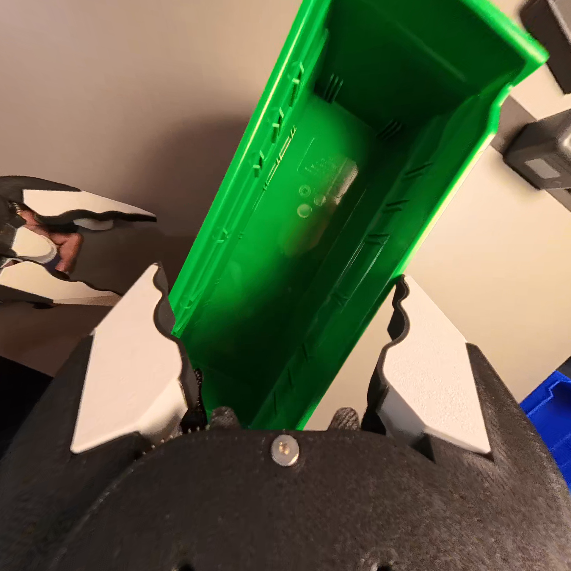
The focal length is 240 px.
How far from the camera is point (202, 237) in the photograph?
0.125 m

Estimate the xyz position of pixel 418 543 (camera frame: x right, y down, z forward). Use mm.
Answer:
(22, 43, 40)

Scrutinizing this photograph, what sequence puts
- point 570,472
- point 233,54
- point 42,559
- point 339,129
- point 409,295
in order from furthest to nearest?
point 570,472 → point 233,54 → point 339,129 → point 409,295 → point 42,559

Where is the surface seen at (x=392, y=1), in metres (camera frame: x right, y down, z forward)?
(0.051, -0.136, 0.115)

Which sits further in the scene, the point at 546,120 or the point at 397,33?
the point at 546,120

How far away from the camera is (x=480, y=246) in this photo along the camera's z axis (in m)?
0.316

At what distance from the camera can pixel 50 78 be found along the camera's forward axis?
0.247 metres

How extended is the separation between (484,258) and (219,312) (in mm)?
347

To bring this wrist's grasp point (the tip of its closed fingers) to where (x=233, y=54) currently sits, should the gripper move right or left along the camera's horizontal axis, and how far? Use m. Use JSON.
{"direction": "left", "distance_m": 0.052}

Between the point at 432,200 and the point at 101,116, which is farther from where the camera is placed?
the point at 101,116

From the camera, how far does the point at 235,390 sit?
0.800 feet

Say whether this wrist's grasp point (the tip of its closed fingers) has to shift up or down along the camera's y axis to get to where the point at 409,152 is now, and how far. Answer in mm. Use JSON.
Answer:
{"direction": "up", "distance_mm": 79}

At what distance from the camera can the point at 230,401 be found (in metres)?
0.234

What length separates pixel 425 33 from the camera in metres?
0.120

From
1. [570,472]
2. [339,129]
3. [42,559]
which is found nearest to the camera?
[42,559]

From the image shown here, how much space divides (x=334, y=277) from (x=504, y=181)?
278 millimetres

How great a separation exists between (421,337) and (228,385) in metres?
0.211

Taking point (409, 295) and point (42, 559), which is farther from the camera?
point (409, 295)

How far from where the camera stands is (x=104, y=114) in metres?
0.259

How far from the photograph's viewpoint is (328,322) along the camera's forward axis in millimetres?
169

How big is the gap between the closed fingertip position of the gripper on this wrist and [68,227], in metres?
0.279

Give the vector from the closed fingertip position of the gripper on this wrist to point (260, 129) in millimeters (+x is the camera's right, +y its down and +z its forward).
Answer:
(-11, -63, -34)

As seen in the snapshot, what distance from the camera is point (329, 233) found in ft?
0.711

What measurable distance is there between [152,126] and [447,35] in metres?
0.274

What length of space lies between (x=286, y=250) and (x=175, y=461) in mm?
186

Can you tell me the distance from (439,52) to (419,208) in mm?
79

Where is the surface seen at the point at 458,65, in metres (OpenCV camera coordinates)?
(0.090, -0.115, 0.125)
